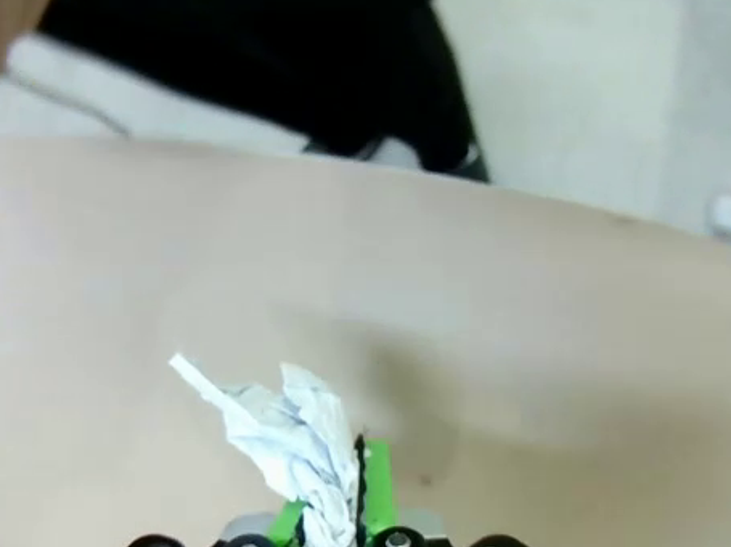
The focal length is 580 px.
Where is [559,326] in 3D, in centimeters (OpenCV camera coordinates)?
(5.8, 1.5, 17.0)

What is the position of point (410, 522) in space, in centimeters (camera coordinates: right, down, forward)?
(1.0, 5.2, 11.5)

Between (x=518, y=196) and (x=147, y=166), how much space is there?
0.444ft

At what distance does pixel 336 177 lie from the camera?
191 mm

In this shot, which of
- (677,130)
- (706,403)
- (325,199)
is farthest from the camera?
(677,130)

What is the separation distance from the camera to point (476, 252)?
17.8 cm

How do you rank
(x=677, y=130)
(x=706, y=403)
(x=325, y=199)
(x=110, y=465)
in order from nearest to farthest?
(x=706, y=403) < (x=325, y=199) < (x=110, y=465) < (x=677, y=130)

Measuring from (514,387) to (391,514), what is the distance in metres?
0.07

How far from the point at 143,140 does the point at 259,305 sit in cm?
8.2

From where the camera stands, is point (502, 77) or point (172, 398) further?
point (502, 77)

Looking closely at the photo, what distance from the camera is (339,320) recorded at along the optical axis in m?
0.19

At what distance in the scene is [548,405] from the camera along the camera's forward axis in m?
0.17

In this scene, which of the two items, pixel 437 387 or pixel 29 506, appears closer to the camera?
pixel 437 387

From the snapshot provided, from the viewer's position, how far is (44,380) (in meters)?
0.23

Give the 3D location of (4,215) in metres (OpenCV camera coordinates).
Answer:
(-0.165, -0.030, 0.235)

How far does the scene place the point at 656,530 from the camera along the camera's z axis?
157 millimetres

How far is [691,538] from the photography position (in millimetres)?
154

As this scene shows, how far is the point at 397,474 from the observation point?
7.13 inches

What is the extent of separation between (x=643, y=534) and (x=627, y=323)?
6.7 cm

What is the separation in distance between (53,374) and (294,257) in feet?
0.40

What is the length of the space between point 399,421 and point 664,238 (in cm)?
10.0

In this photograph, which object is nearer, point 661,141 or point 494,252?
point 494,252

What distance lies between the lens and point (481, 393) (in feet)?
0.58
